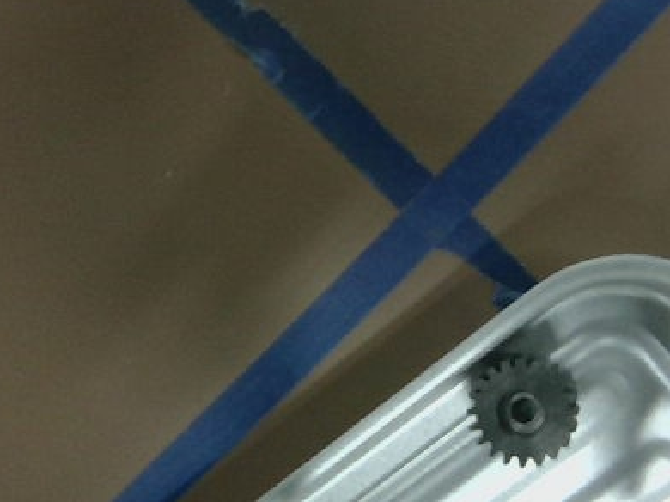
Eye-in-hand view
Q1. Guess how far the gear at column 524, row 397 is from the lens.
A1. 16 centimeters.

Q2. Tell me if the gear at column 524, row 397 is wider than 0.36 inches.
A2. Yes.

